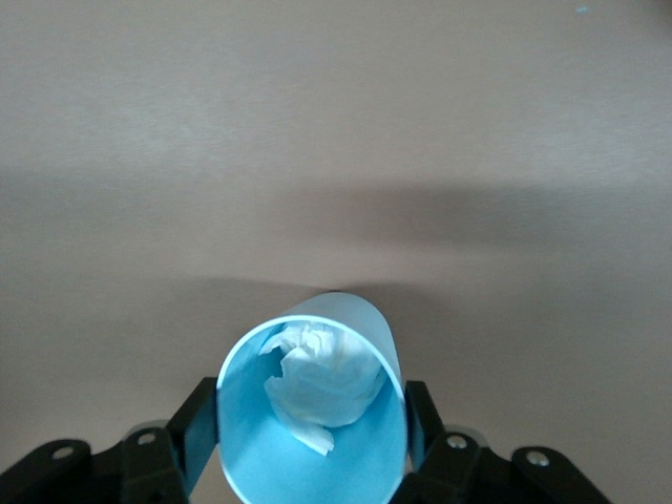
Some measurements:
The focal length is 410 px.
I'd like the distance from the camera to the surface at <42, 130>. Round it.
20 centimeters
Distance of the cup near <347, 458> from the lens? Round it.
17 centimeters
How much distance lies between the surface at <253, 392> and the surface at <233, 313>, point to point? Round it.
6 centimeters
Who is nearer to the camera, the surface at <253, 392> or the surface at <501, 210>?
the surface at <253, 392>
